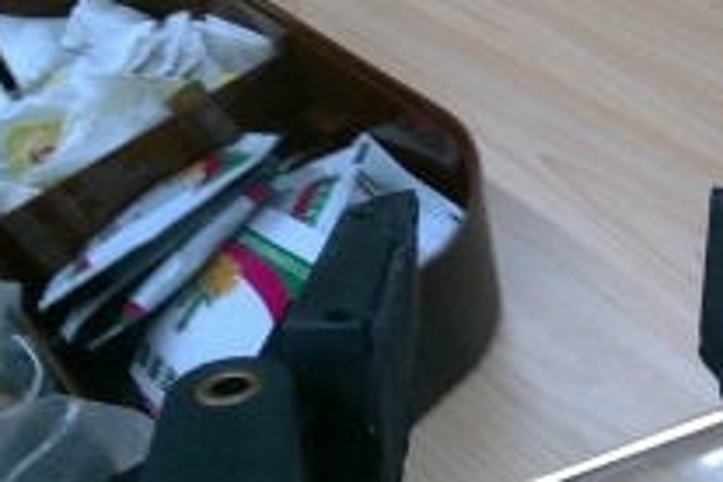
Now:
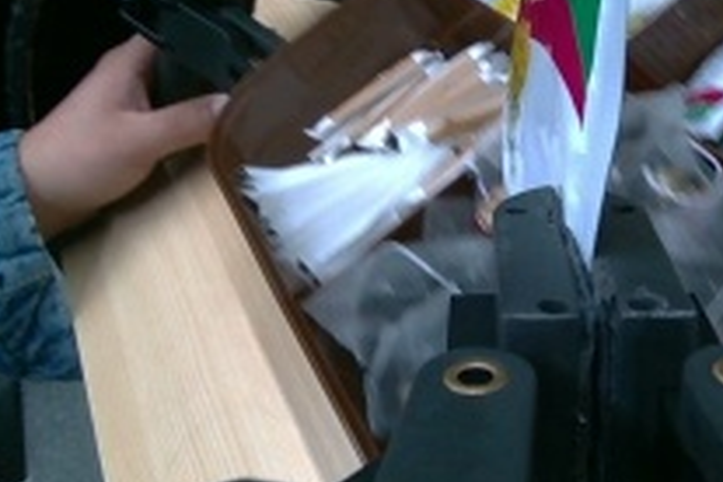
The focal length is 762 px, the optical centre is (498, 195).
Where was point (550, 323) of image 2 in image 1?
on the gripper
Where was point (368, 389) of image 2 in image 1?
out of view
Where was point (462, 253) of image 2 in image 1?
out of view
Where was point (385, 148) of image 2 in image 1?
out of view
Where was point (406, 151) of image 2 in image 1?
out of view
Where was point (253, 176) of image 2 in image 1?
out of view
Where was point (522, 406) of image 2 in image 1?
on the gripper
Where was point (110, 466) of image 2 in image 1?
out of view
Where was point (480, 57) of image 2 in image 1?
out of view
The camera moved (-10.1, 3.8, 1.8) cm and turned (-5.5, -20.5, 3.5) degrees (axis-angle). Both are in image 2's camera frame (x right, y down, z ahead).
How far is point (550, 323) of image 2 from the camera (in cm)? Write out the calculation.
Same point in image 1: it moves with the camera, so can't triangulate
Estimated depth ≈ 7.8 cm
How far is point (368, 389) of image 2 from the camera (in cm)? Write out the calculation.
Same point in image 1: out of view, so can't triangulate
Estimated depth ≈ 21.2 cm
